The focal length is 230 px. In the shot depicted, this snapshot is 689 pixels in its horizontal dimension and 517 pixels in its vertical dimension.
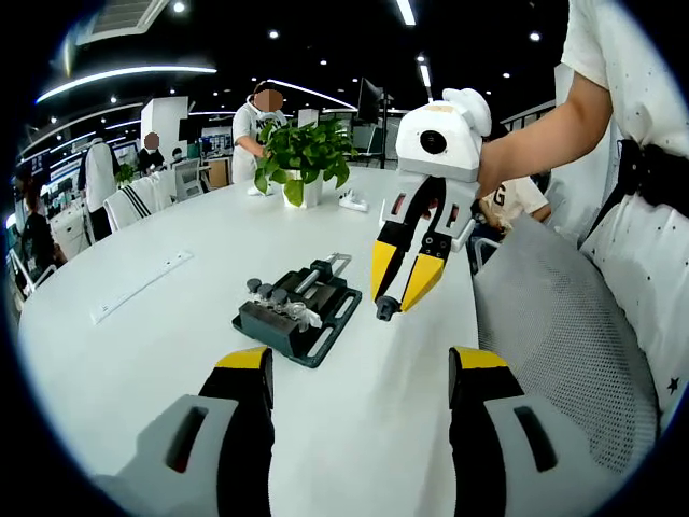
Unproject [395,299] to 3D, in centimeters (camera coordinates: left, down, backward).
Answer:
(-3.1, 3.6, -17.1)

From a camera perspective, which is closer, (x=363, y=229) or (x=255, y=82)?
(x=363, y=229)

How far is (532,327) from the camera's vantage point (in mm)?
221

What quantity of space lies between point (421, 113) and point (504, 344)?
0.31 metres

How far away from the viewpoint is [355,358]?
24.7 cm

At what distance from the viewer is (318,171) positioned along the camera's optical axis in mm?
679

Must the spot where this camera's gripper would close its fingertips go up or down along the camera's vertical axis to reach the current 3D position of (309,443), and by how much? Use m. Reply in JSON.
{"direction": "down", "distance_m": 0.115}

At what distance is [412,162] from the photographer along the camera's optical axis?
197 millimetres

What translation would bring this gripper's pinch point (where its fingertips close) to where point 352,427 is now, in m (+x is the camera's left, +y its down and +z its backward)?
(0.006, 0.107, -0.053)

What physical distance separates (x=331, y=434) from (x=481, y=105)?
0.33 meters

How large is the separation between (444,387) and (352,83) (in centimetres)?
556.1

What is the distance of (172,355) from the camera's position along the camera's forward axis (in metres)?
0.20

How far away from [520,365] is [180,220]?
0.97 meters

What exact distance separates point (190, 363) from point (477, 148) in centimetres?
38.6

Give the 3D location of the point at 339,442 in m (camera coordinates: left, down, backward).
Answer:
(0.014, 0.173, -0.153)

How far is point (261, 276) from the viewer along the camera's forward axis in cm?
38.0

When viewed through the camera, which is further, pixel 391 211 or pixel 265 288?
pixel 265 288

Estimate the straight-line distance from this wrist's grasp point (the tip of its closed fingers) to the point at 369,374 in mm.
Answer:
136

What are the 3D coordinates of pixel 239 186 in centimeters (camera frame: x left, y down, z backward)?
(63.0, -35.8, -108.6)

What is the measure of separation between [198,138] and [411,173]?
13.523 feet

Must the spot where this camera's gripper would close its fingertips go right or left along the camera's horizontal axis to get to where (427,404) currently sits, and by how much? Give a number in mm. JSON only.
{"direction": "right", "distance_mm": 73}

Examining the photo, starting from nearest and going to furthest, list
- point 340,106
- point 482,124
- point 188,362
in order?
point 482,124, point 188,362, point 340,106

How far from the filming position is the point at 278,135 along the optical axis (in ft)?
2.05

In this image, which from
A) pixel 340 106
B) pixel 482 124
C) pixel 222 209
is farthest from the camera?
pixel 340 106

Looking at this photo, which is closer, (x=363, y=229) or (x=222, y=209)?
(x=363, y=229)

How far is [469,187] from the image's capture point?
0.19m

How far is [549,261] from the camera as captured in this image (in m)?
0.23
